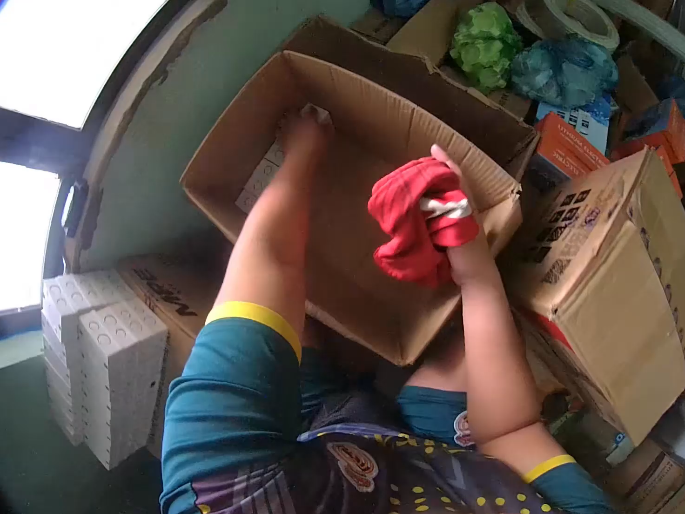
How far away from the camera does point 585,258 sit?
250mm

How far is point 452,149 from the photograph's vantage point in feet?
1.289

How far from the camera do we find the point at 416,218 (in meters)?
0.273

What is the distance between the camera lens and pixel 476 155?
1.180ft

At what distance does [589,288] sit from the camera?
0.760 ft

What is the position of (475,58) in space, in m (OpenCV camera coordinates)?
(0.343, -0.544, 0.577)

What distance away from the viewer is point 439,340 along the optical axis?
0.470 m

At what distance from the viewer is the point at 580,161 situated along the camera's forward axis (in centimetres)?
45.5

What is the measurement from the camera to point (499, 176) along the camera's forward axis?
13.97 inches

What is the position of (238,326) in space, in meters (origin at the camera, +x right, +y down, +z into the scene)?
(-0.088, 0.058, 0.225)

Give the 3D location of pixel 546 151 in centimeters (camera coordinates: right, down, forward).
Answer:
(43.5, -23.2, 47.1)

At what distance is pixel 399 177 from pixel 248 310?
186 millimetres

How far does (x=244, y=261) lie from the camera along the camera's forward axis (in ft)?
0.953
